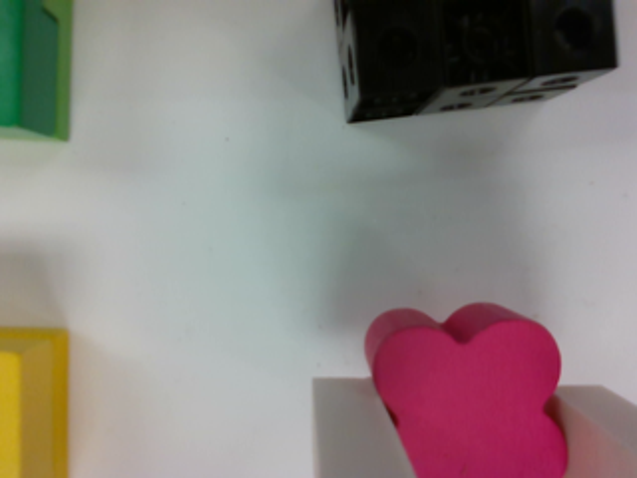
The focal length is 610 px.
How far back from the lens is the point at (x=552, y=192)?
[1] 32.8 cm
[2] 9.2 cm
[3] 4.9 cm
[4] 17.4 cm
4
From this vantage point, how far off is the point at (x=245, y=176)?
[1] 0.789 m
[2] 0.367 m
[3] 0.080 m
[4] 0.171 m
4
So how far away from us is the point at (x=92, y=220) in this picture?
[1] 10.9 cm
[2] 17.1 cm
2
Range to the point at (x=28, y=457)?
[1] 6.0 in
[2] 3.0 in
1
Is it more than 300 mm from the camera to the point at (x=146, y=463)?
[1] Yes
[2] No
2
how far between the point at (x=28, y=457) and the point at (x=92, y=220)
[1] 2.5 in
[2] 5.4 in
1
